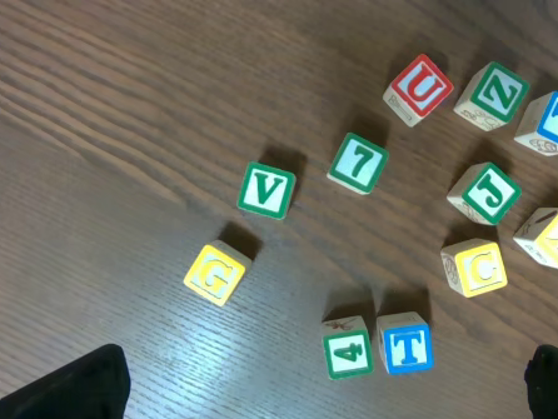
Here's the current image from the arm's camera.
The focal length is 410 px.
Q: If the gripper must move away from the B-sided cube near (484,194), should it shift left or right in this view?
A: left
Q: To widen the gap between the B-sided cube near (484,194) and the yellow cube near (219,267) by nudging only the yellow cube near (219,267), which side of the yellow cube near (219,267) do you touch, left or right, in the camera's view?
A: right
Q: If the gripper's lateral error is its position minus the yellow cube near (219,267)'s, with leftward positive in the camera view, is that error negative or positive?
A: negative
